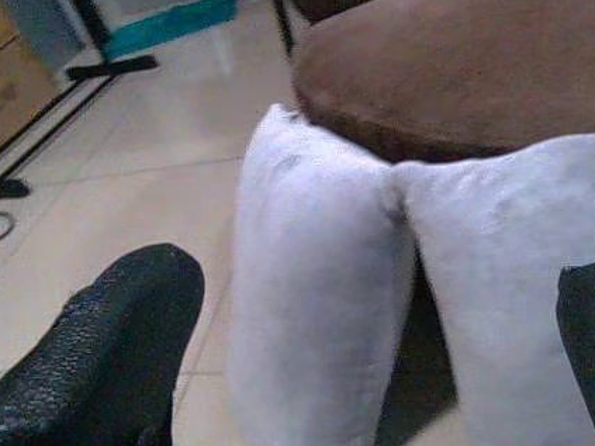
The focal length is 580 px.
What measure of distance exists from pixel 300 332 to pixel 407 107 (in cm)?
23.4

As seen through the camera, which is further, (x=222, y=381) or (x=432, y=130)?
(x=222, y=381)

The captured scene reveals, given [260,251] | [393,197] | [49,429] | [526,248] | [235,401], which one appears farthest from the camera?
[235,401]

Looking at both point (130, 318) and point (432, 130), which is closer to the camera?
point (130, 318)

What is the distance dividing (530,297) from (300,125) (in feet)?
1.017

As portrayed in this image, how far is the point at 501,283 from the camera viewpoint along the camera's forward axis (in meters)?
0.390

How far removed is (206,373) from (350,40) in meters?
0.508

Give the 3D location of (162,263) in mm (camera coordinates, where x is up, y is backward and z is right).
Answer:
(-6, -89, -20)

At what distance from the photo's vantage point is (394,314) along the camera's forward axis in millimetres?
522

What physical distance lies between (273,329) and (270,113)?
24.2 cm

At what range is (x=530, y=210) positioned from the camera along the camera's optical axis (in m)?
0.372

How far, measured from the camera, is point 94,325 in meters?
0.070

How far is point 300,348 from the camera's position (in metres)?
0.558

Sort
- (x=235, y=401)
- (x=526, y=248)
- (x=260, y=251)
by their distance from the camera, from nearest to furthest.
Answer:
(x=526, y=248), (x=260, y=251), (x=235, y=401)

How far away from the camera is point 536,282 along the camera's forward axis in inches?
14.73

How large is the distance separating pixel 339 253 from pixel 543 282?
182 mm

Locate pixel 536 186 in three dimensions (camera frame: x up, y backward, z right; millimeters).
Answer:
(24, -374, 160)

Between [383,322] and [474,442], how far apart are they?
12.8 centimetres

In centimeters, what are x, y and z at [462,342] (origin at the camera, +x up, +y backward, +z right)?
(-9.4, -44.4, 13.0)

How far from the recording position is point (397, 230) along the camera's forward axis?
0.473 metres

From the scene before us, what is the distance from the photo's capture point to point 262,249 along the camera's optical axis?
57.6 cm

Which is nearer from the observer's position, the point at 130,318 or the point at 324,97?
the point at 130,318

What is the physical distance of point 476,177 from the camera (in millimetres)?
404
